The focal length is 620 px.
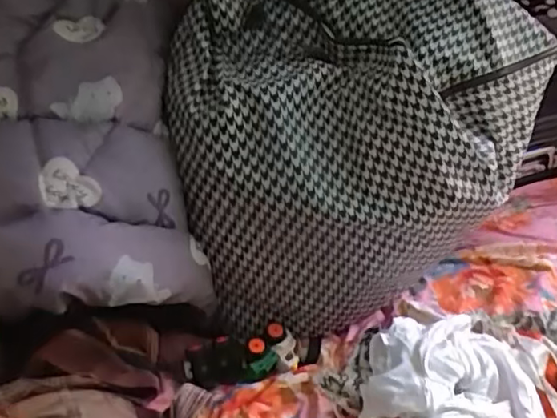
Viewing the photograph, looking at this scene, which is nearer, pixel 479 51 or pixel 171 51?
pixel 479 51

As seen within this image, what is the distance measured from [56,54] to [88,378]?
560mm

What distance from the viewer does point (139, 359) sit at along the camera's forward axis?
1142 mm

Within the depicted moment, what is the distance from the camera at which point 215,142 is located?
102.5cm

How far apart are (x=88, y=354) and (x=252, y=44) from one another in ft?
2.002

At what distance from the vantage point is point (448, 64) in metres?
1.008

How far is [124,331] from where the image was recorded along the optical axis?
113.0cm

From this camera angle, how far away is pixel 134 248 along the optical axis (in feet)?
3.225

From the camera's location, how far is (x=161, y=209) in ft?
3.363

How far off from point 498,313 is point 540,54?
522 mm

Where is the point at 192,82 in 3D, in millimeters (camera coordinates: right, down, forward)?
(-145, -218, 1083)

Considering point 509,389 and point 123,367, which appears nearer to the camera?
point 509,389

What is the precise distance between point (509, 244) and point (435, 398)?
0.529 m

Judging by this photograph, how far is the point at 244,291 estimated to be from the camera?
116.7 centimetres

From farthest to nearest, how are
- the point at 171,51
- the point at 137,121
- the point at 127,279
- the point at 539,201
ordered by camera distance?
the point at 539,201, the point at 171,51, the point at 137,121, the point at 127,279

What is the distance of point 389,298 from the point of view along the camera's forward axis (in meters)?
1.204

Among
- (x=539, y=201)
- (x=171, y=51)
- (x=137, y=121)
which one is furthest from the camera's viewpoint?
(x=539, y=201)

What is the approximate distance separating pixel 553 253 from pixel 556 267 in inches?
2.03

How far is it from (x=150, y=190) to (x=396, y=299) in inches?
21.02

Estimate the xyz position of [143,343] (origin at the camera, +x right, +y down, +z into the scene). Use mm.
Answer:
(-233, 236, 1138)

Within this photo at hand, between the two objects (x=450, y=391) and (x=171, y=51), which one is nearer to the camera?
(x=450, y=391)

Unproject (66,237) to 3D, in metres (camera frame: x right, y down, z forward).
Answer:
(-0.300, 0.040, 0.939)

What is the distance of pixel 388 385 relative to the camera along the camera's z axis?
100.5cm
